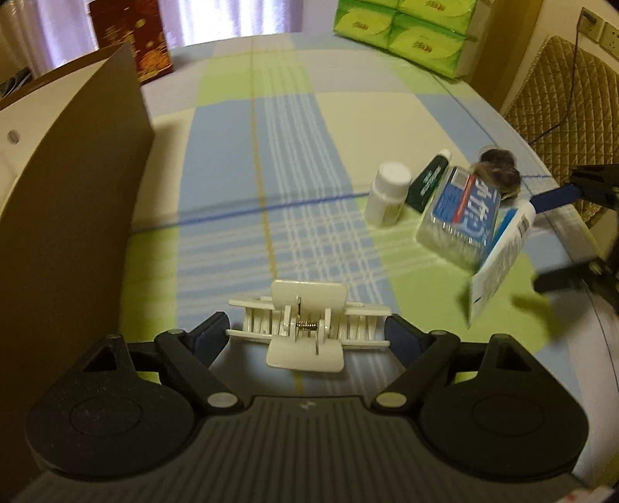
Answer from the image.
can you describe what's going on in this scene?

a black gripper is holding a cream claw clip over a table with a plaid cloth. a few small items are grouped toward the right, where another black gripper is reaching in to a white and blue item. there's a big brown box on the left and some green packs at the back.

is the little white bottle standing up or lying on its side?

it's standing upright on the table.

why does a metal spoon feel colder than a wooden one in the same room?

metal conducts heat away from your hand faster than wood does.

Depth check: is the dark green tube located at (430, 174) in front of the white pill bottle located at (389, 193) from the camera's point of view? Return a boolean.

false

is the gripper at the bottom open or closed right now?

closed on an object

